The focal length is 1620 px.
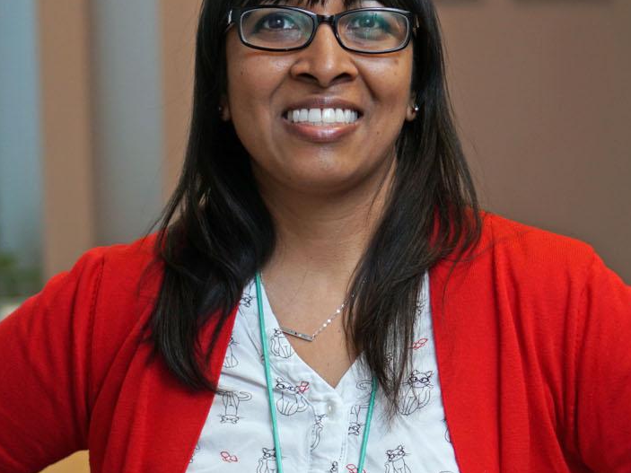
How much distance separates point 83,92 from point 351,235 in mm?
2619

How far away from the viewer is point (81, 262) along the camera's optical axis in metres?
1.56

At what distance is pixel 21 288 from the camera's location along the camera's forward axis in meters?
4.14

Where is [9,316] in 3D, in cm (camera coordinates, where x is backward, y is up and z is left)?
(-154, -8, 29)

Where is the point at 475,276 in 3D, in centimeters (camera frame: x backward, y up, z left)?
(-146, -4, -14)

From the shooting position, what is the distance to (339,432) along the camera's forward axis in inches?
55.8

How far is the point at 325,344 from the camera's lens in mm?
1475

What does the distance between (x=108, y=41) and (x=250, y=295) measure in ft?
8.41

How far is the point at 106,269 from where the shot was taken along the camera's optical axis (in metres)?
1.55

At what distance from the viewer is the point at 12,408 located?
5.09 ft

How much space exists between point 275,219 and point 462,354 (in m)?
0.24

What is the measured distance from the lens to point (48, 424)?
61.0 inches

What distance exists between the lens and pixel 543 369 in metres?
1.40

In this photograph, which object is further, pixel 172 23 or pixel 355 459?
pixel 172 23

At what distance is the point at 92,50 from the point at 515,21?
3.48ft

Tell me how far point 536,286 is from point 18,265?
2914 mm

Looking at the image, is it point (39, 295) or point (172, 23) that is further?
point (172, 23)

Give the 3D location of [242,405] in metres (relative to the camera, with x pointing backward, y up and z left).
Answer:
(-1.45, -0.15, 0.06)

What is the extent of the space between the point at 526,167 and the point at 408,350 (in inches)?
109

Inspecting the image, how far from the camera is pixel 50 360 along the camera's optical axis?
5.01 ft

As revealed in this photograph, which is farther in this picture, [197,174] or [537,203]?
[537,203]
